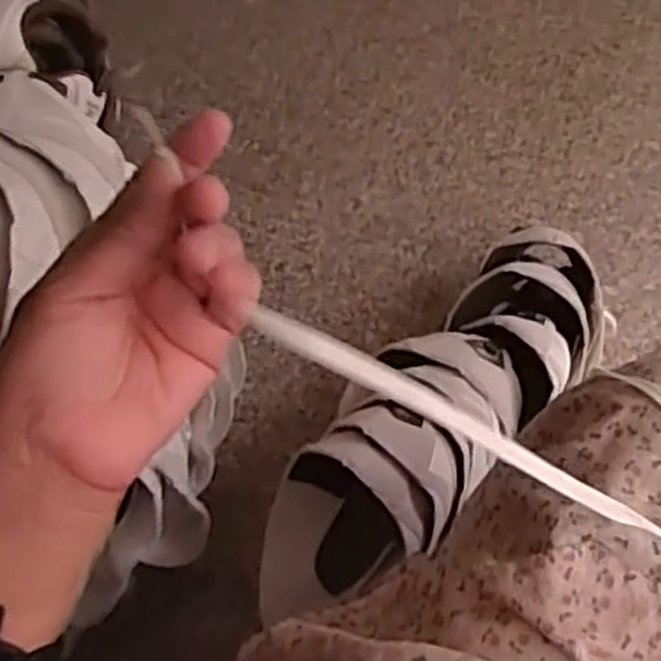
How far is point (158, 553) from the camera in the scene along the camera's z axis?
77.5 centimetres

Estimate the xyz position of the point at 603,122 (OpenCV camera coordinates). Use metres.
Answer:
(0.369, -0.281, 1.092)

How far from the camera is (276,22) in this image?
1306 mm

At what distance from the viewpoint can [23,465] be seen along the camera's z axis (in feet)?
1.015

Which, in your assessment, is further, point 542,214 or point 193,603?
point 542,214

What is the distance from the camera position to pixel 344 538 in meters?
0.818

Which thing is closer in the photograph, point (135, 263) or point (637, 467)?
point (135, 263)

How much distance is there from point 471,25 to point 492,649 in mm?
1057

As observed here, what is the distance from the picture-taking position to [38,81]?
612mm

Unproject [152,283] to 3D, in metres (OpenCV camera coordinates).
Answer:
(-0.066, -0.019, 0.334)

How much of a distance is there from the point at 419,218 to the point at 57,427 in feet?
2.634

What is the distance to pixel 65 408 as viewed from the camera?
31.1cm

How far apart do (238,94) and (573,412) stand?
2.956 feet

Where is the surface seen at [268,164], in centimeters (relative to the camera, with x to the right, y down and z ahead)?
(-7.8, -22.4, 115.0)

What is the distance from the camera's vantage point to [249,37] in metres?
1.293

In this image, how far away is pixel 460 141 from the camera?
1119 mm

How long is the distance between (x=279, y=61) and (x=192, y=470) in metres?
0.679

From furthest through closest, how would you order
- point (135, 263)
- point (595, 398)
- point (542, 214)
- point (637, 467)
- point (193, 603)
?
point (542, 214), point (193, 603), point (595, 398), point (637, 467), point (135, 263)

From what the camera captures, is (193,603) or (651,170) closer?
(193,603)

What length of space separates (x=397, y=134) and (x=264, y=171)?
0.611ft

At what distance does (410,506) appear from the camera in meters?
0.711

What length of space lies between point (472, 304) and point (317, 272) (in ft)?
0.708

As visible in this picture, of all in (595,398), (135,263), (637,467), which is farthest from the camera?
(595,398)
